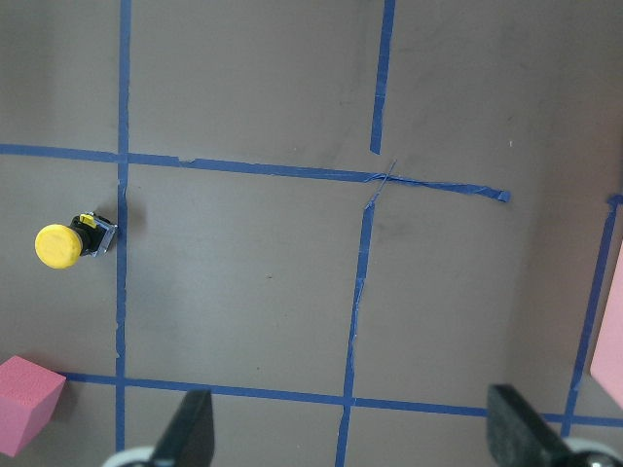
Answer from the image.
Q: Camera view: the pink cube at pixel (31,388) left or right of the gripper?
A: left
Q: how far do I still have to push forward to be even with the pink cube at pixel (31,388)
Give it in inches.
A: 10.7 inches
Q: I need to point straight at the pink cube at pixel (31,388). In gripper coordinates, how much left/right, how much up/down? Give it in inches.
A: 11.6 inches to the left, 4.9 inches down
